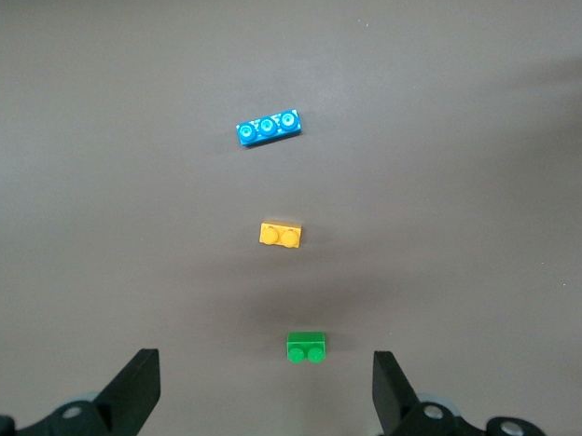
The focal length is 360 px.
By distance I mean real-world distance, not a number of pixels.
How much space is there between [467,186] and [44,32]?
2.341 ft

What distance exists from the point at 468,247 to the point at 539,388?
0.972 ft

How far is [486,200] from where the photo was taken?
0.585 m

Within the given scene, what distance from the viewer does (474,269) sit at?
60.4 centimetres

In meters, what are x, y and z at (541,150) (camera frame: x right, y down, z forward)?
(0.398, -0.108, 0.570)

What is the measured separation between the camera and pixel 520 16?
54.1 cm

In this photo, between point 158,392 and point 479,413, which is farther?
point 479,413

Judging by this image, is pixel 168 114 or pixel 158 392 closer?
pixel 158 392

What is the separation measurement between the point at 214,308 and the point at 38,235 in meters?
0.326

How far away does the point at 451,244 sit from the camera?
0.598 m

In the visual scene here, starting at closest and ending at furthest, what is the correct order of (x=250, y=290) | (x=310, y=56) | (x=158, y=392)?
(x=158, y=392)
(x=310, y=56)
(x=250, y=290)

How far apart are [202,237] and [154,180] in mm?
123

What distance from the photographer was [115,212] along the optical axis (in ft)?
1.987

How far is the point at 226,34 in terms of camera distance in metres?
0.557

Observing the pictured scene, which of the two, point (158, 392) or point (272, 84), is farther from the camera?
point (272, 84)

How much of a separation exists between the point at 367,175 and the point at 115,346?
1.758 feet

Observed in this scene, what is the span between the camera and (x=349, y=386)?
2.109ft

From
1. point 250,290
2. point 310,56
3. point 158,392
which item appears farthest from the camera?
point 250,290

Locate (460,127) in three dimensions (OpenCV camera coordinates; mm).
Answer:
(267, -143, 569)

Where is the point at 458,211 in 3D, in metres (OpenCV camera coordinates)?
(0.274, -0.010, 0.589)

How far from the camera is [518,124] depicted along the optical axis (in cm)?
56.5

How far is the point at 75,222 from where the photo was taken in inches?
24.02

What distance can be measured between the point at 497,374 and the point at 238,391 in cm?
46.4
